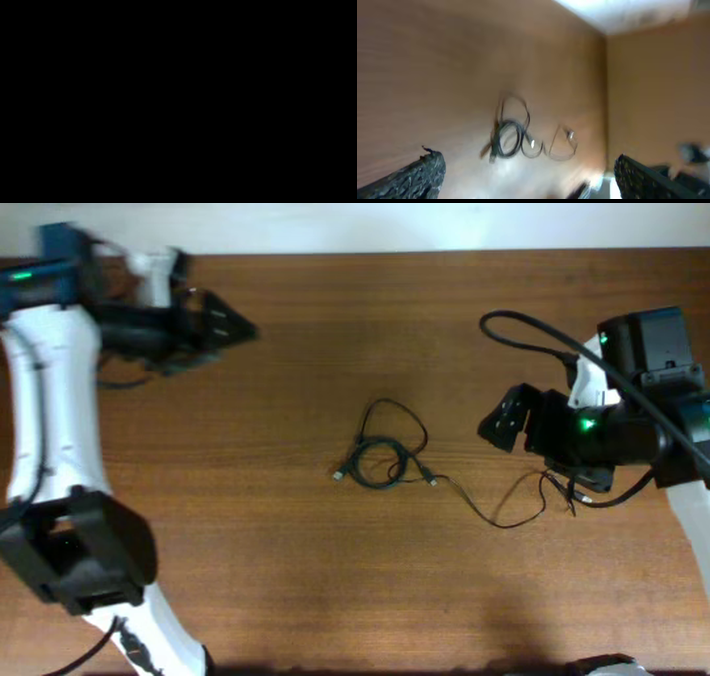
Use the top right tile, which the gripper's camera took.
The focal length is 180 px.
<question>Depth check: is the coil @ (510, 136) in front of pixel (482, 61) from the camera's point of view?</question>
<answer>no</answer>
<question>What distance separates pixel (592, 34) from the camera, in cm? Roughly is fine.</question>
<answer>86 cm</answer>
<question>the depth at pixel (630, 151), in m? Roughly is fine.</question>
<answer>1.01 m</answer>
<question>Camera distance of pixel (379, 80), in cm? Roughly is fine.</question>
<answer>25 cm</answer>
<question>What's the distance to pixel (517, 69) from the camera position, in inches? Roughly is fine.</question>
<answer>18 in</answer>
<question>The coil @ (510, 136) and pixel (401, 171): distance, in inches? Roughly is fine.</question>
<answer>15 in</answer>
